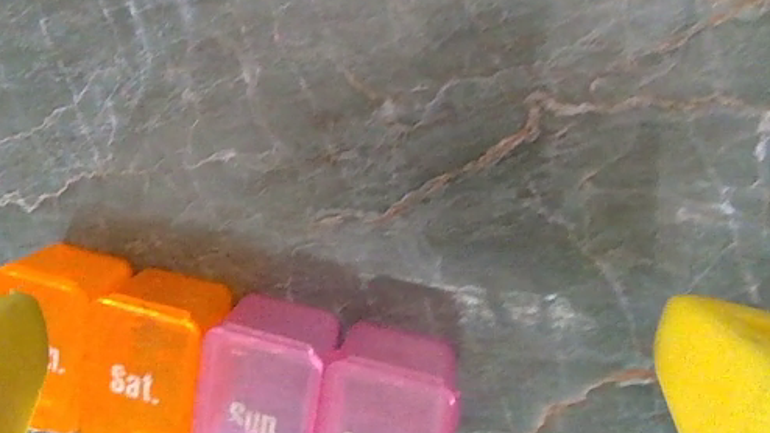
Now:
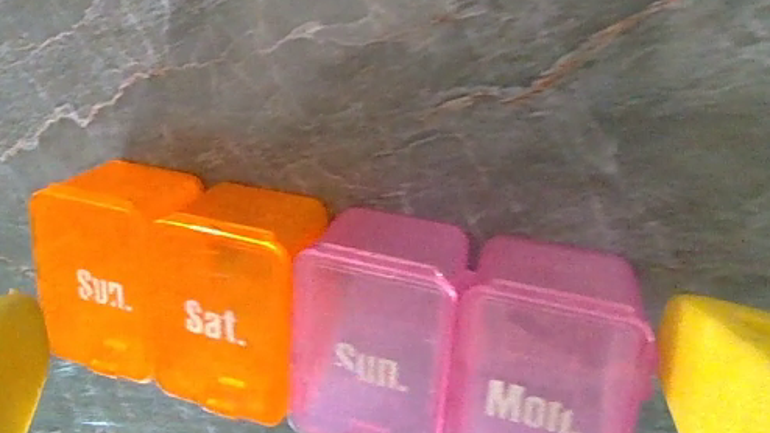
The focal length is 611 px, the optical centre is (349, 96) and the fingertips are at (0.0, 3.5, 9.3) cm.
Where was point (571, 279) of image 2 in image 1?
[407, 358]
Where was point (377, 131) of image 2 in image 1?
[272, 236]
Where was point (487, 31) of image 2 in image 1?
[356, 171]
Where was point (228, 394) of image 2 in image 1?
out of view
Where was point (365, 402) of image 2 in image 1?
out of view
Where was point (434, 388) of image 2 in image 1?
out of view
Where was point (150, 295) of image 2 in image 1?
[82, 359]
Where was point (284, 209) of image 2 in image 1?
[198, 294]
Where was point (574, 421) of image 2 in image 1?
out of view
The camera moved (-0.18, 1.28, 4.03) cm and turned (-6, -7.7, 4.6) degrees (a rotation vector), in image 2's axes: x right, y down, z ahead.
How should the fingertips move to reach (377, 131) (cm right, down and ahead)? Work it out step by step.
Match in image 1: (272, 236)
Lens distortion: small
Corrected for the turn = (272, 236) rotated by (6, 7.7, -4.6) degrees = (364, 172)
Shift in y = 172 − 131 = 41 px
Pixels from centre = 172 − 96 = 76 px
Depth = (focal length × move down − pixels from centre × move ahead) ÷ shift = (611 × 1.28 − 76 × 4.03) ÷ 41 = (782.08 − 306.28) ÷ 41 = 475.8 ÷ 41 = 11.6 cm
Right of the camera = (x − centre x) × depth ÷ focal length = (377 − 349) × 11.6 ÷ 611 = 0.5 cm
Down from the camera = (y − centre y) × depth ÷ focal length = (131 − 96) × 11.6 ÷ 611 = 0.7 cm
From the fingertips = (right, down, depth) − fingertips = (0.5, 0.7, 11.6) − (0.0, 3.5, 9.3) = (0.5, -2.8, 2.3) cm
Between the fingers? no
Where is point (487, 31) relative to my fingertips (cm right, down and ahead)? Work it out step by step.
Match in image 1: (356, 171)
Lens distortion: small
Corrected for the turn = (356, 171) rotated by (6, 7.7, -4.6) degrees = (442, 103)
Shift in y = 103 − 31 = 72 px
Pixels from centre = 103 − 96 = 7 px
Depth = (focal length × move down − pixels from centre × move ahead) ÷ shift = (611 × 1.28 − 7 × 4.03) ÷ 72 = (782.08 − 28.21) ÷ 72 = 753.87 ÷ 72 = 10.5 cm
Right of the camera = (x − centre x) × depth ÷ focal length = (487 − 349) × 10.5 ÷ 611 = 2.4 cm
Down from the camera = (y − centre y) × depth ÷ focal length = (31 − 96) × 10.5 ÷ 611 = -1.1 cm
From the fingertips = (right, down, depth) − fingertips = (2.4, -1.1, 10.5) − (0.0, 3.5, 9.3) = (2.4, -4.6, 1.2) cm
Between the fingers? no
